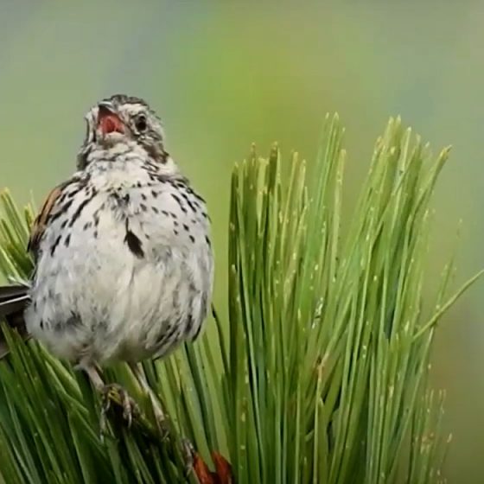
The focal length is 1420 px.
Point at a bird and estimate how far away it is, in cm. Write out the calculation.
Location: (108, 257)
Endpoints: (61, 356), (160, 120)
Apparent size = √((160 − 61)² + (356 − 120)²) = 256 px
Actual size ≈ 6.5 cm
Distance = focal length × actual size / apparent size = 1420 × 6.5 / 256 = 36.1 cm
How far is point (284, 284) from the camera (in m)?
0.33
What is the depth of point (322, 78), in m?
0.50
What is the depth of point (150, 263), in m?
0.35
